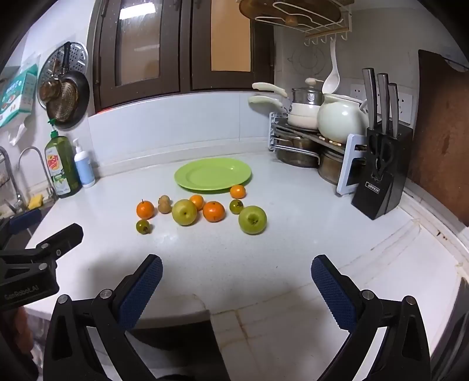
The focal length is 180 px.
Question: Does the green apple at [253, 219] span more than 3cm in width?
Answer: Yes

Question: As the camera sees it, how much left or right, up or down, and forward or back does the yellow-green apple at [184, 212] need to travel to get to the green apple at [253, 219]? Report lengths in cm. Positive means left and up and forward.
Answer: -12.3, -1.1, -1.8

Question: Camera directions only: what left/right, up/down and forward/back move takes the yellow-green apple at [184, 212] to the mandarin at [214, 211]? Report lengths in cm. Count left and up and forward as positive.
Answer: -5.4, 0.1, 1.6

